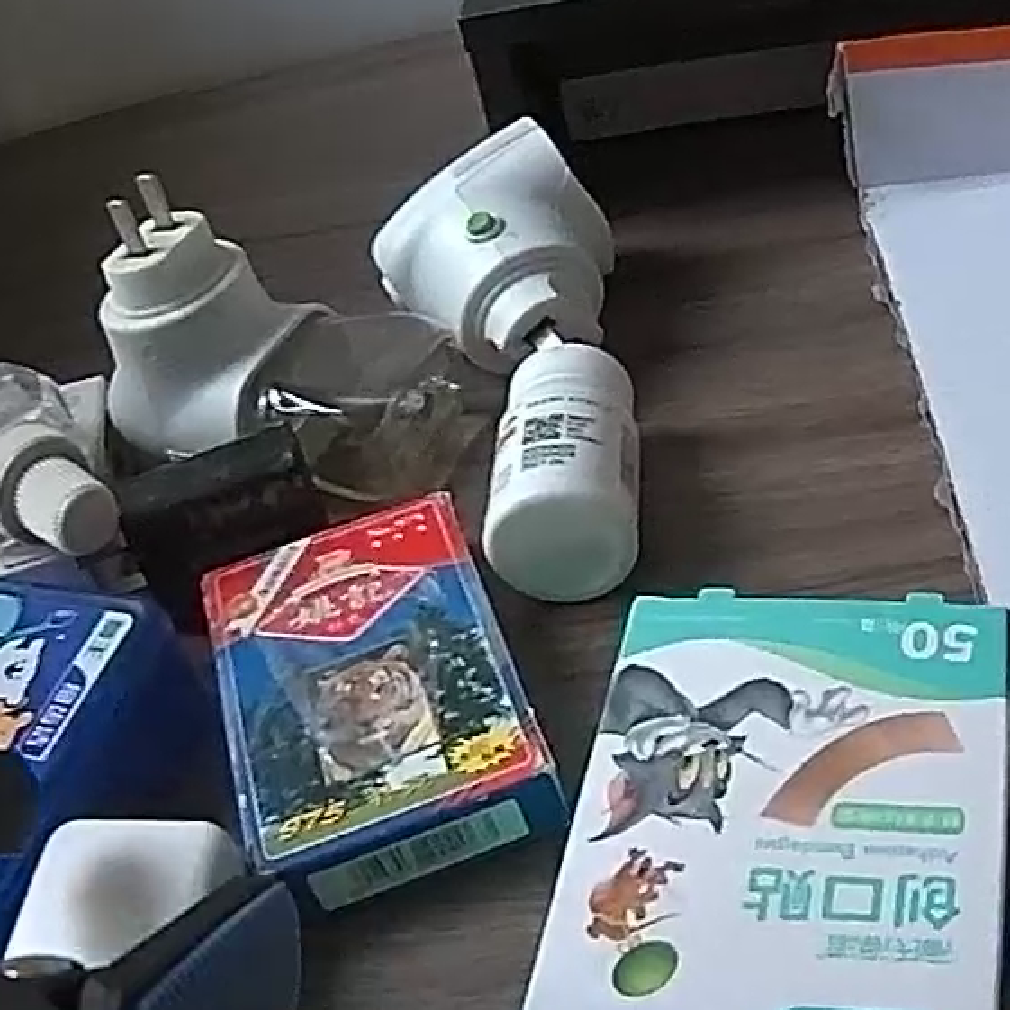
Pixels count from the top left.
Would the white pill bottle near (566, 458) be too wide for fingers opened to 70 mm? no
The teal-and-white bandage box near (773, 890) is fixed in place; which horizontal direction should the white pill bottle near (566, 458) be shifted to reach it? right
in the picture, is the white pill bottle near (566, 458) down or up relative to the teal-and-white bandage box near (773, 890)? up
